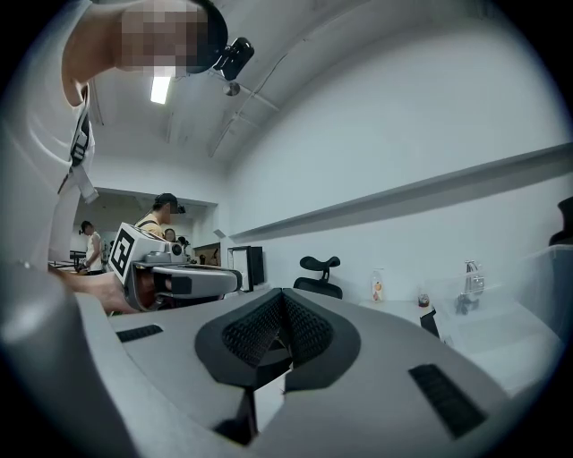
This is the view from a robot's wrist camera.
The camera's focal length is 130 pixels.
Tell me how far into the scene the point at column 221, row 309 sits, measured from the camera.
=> 0.07 m
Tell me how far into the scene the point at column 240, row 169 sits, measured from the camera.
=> 2.27 m
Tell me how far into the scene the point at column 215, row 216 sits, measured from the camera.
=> 2.50 m
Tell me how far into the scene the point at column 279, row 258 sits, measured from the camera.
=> 1.58 m
